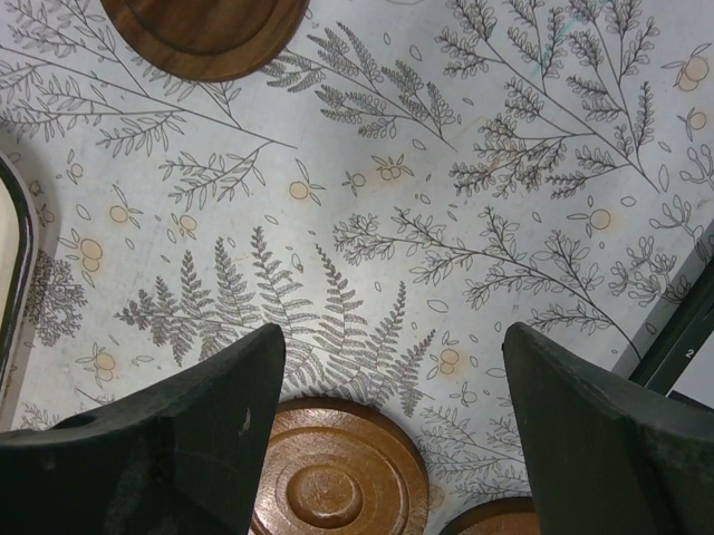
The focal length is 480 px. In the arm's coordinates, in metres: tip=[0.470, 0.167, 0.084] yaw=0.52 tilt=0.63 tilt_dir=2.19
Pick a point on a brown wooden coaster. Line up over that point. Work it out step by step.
Brown wooden coaster: at (344, 478)
Going straight down, the gripper lands at: (406, 270)
Gap right in the image ~ -0.032 m
Gap up in the image ~ -0.113 m
Image right, in the arm's axes = (cos(yaw), sin(yaw)) = (cos(0.52), sin(0.52)) = (0.868, 0.497)
Image up, in the arm's axes = (-sin(yaw), cos(yaw)) = (-0.497, 0.868)
Move = gap right * image right + gap up * image up = -0.032 * (0.868, 0.497) + (-0.113) * (-0.497, 0.868) = (0.028, -0.114) m
Goal = tip + move = (0.470, 0.167) + (0.028, -0.114) = (0.498, 0.053) m
Length of the move = sqrt(0.028**2 + (-0.114)**2) = 0.117 m
Already lined up (within 0.02 m)? 0.117 >= 0.02, so no
